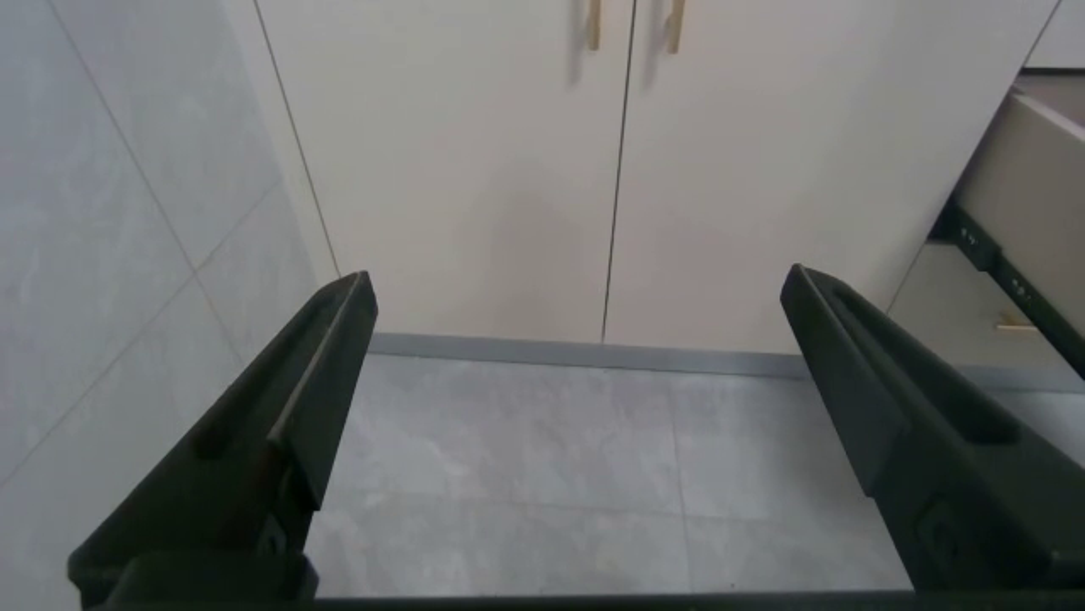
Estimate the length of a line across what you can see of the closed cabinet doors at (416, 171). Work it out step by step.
True span ≈ 39.0 cm
Edge pixels: (307, 171), (616, 171)
Apparent span = 616 − 307 = 309 px
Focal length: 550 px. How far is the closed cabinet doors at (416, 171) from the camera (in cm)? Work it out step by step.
Depth = focal length × true span / apparent span = 550 × 39.0 / 309 = 69.4 cm
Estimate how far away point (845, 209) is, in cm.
69.6
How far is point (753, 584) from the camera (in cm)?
72.6
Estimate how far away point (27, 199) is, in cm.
36.8
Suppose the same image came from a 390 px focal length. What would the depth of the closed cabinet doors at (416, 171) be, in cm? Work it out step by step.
Depth = focal length × true span / apparent span = 390 × 39.0 / 309 = 49.2 cm
